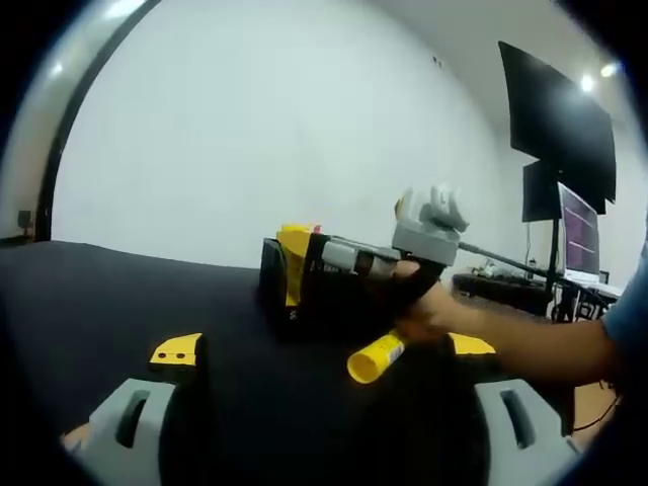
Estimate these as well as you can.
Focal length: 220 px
**Question:** What's the z-distance of the yellow glue stick at pixel (376, 358) from the camera in millimetres? Answer in JSON.
**Answer:** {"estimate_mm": 150}

**Question:** What's the z-distance of the point at (235, 214) from the camera in millimetres? Answer in JSON.
**Answer:** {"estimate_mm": 539}

**Question:** What's the z-distance of the point at (244, 127) from the camera in millimetres? Answer in JSON.
**Answer:** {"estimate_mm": 516}

**Question:** What's the z-distance of the point at (226, 371) from the camera in millimetres? Answer in JSON.
**Answer:** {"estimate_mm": 132}

**Question:** What's the z-distance of the point at (288, 116) from the camera in millimetres? Answer in JSON.
**Answer:** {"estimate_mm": 578}

**Question:** What's the z-distance of the point at (381, 176) from the camera in millimetres? Answer in JSON.
**Answer:** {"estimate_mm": 779}

